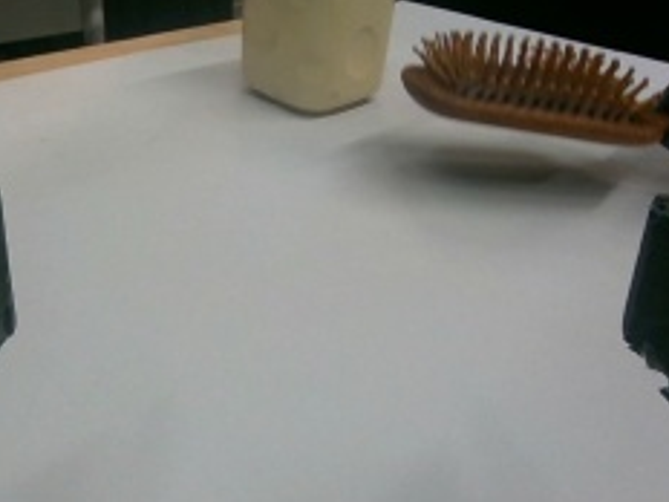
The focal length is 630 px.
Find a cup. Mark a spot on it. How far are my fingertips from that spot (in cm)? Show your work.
Where the fingertips would meet: pixel (316, 227), depth: about 11.2 cm
Cup: pixel (321, 15), depth: about 37.8 cm
Forward = object depth - fingertip depth = 37.8 - 11.2 = 26.6 cm
Right of the fingertips: about 2.9 cm
Down from the fingertips: about -11.2 cm
Distance = sqrt(forward^2 + right^2 + down^2) = sqrt(26.6^2 + 2.9^2 + (-11.2)^2) = 29.0 cm
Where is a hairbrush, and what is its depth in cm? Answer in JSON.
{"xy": [529, 93], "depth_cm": 31.2}
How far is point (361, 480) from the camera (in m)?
0.176
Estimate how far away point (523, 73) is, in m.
0.316
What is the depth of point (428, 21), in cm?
67.8
